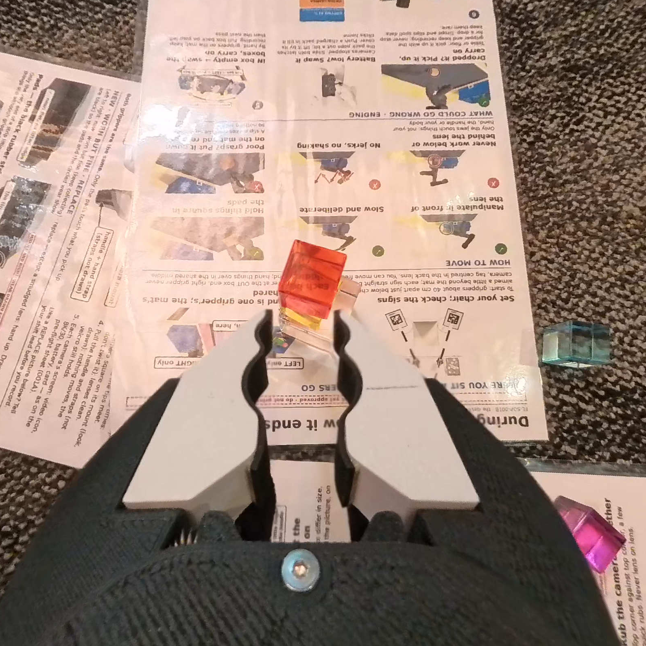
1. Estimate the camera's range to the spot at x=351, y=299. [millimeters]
193
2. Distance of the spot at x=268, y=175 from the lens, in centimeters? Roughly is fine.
25
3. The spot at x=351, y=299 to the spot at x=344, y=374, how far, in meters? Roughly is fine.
0.09
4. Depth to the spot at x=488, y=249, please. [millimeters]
247
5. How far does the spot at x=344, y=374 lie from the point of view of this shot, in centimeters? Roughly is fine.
10
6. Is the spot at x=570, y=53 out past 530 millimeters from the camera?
No
